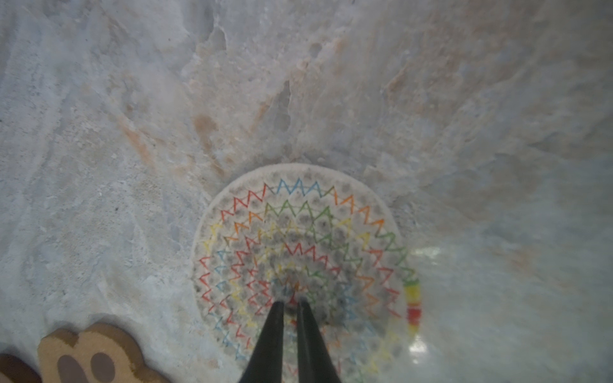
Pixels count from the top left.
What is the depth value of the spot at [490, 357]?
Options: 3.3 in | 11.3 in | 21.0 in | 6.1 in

3.3 in

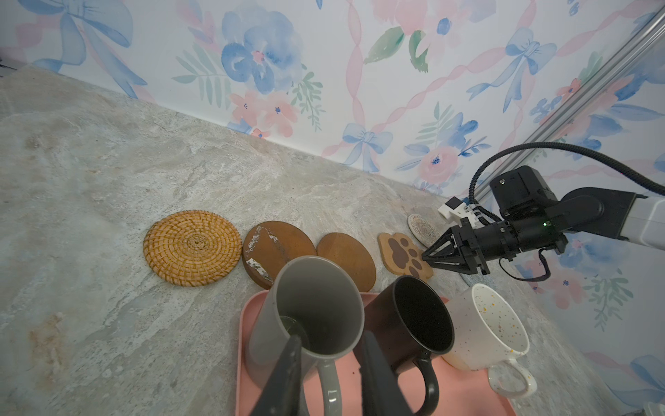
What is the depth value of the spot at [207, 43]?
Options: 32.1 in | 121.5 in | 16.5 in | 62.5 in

16.5 in

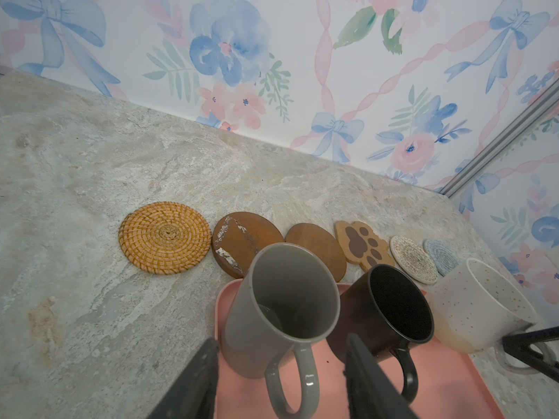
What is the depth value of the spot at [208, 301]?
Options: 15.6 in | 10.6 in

10.6 in

